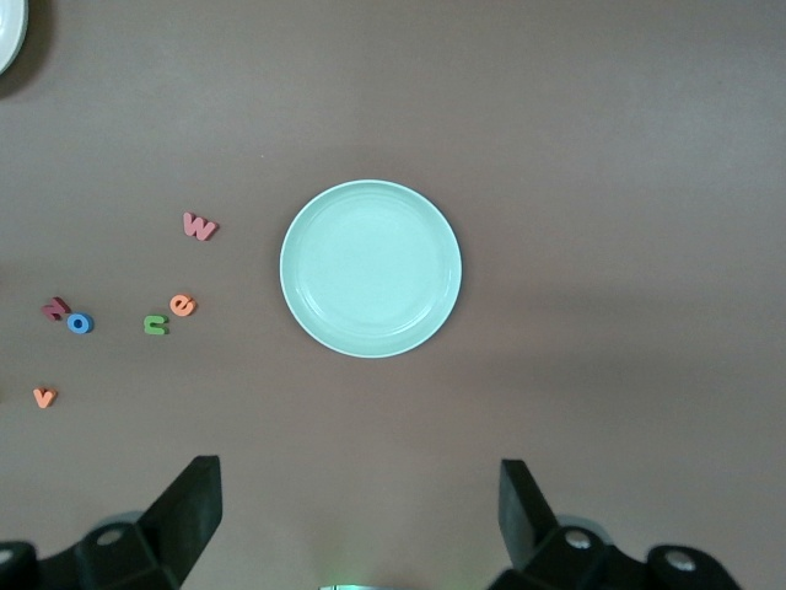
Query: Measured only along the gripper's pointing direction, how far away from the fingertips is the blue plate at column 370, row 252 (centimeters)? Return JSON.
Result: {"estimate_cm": 38.1}
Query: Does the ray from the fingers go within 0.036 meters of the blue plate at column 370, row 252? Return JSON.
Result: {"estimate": false}
